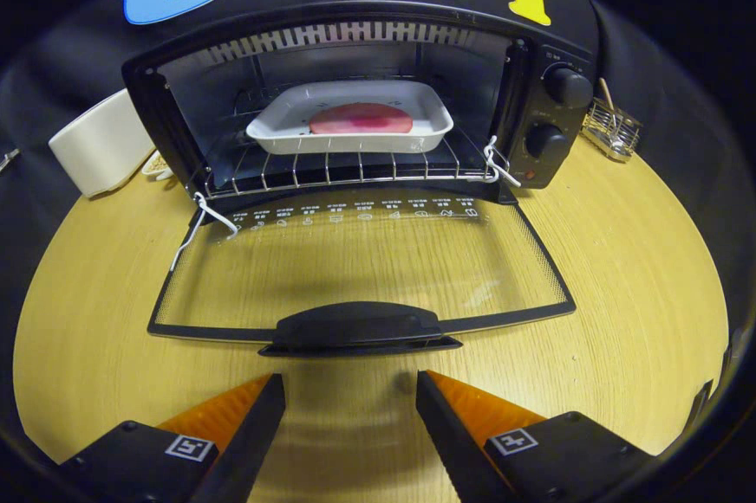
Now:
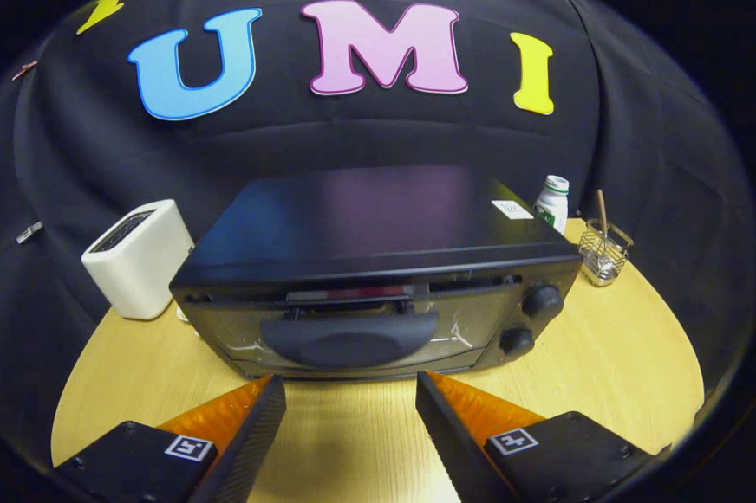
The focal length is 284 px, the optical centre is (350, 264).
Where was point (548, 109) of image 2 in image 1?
[544, 19]
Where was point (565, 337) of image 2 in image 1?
[589, 191]
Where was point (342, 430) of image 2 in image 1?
[328, 263]
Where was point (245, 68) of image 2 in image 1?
out of view
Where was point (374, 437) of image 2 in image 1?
[374, 270]
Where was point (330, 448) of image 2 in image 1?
[312, 288]
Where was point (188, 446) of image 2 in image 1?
on the gripper
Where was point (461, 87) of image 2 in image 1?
out of view
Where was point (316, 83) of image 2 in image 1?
out of view
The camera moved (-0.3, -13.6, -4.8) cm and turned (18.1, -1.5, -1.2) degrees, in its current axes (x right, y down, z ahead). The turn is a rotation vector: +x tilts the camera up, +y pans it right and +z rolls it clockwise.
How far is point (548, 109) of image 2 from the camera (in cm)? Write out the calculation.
In image 1: (544, 19)
Lens distortion: too large to triangulate
Depth by eye ≈ 53.9 cm
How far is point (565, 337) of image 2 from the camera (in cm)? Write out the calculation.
In image 1: (589, 191)
Lens distortion: too large to triangulate
Depth by eye ≈ 30.6 cm
